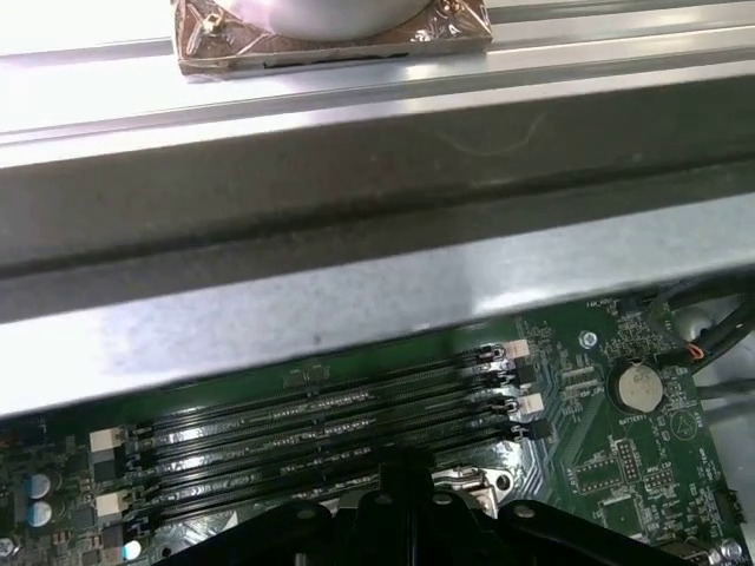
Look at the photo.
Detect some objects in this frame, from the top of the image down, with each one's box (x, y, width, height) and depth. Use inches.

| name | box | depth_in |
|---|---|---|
| brown square base | [173, 0, 319, 75] | 8.7 |
| silver metal beam | [0, 195, 755, 221] | 1.4 |
| black cable | [668, 270, 87, 41] | 9.1 |
| black cable | [694, 296, 61, 55] | 8.7 |
| green circuit board | [0, 298, 744, 268] | 6.4 |
| black cable | [690, 317, 65, 57] | 8.6 |
| black memory slot | [140, 349, 351, 84] | 7.5 |
| white rounded object | [618, 364, 46, 49] | 7.6 |
| black memory slot | [139, 370, 336, 89] | 6.8 |
| black cable | [697, 379, 58, 21] | 8.8 |
| black memory slot | [149, 390, 338, 97] | 7.1 |
| black memory slot | [132, 414, 350, 102] | 7.0 |
| black memory slot | [157, 427, 343, 98] | 6.9 |
| white rounded object | [26, 473, 26, 27] | 6.2 |
| white rounded object | [27, 501, 26, 26] | 6.1 |

